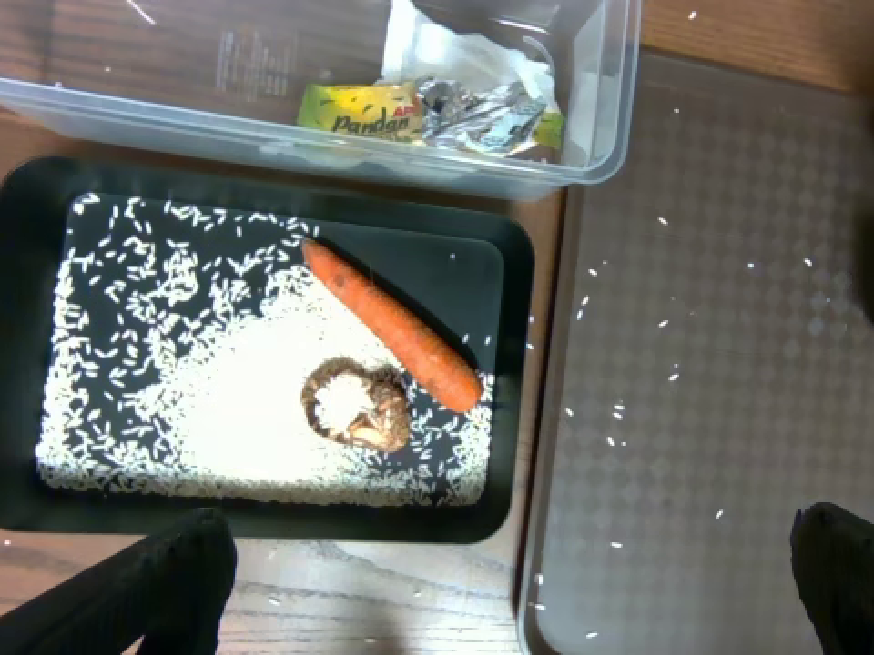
Determine the left-right offset of the shallow black rectangular tray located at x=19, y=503 from the fingertips. I need it in cm. Format: JSON Count left as positive.

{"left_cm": 27}

how far do the fingers have to go forward to get to the shallow black rectangular tray
I need it in cm. Format: JSON

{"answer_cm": 17}

